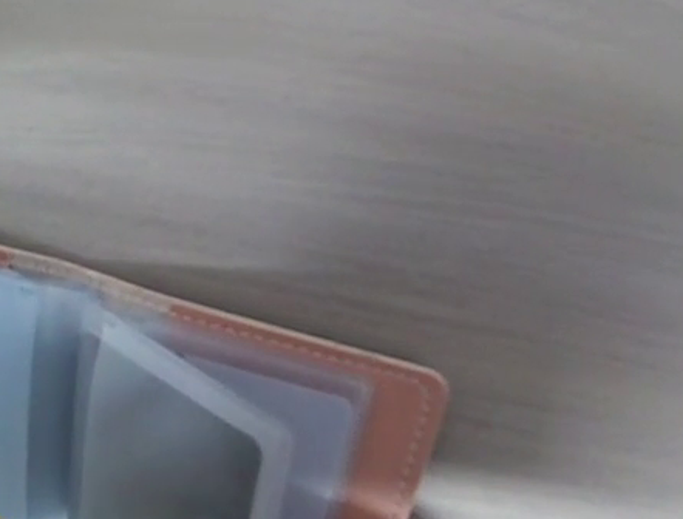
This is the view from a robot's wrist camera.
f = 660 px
Query: Quick check: how far is pixel (28, 257) from pixel (592, 138)?
A) 65 millimeters B) 34 millimeters C) 124 millimeters
Result: C
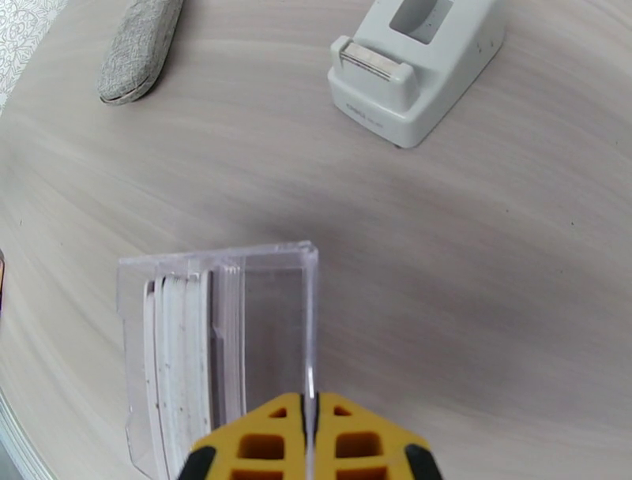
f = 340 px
Query: Quick check: how far is pixel (67, 348) from pixel (50, 308)?
A) 119 millimeters B) 44 millimeters C) 27 millimeters D) 72 millimeters
Result: B
